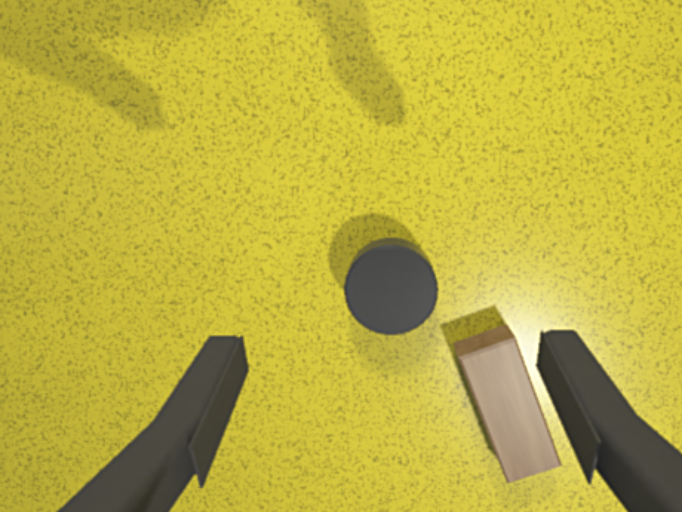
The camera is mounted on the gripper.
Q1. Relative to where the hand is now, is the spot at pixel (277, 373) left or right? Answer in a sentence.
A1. To grasp the spot at pixel (277, 373), the jaws have to slide left.

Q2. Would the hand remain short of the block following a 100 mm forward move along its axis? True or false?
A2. False.

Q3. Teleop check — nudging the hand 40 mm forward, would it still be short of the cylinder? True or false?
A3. True.

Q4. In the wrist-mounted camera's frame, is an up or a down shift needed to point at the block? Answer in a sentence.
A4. In the wrist camera image, pointing straight at the block requires the gripper to move down.

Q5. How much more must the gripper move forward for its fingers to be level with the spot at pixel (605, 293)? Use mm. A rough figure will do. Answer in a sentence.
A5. The axial distance from the jaws to the spot at pixel (605, 293) is 97 mm.

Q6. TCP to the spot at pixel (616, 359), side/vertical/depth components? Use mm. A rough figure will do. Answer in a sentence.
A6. Seen from the gripper's frame, the fingertips reach the spot at pixel (616, 359) by moving 118 mm to the right, 74 mm down and 88 mm forward.

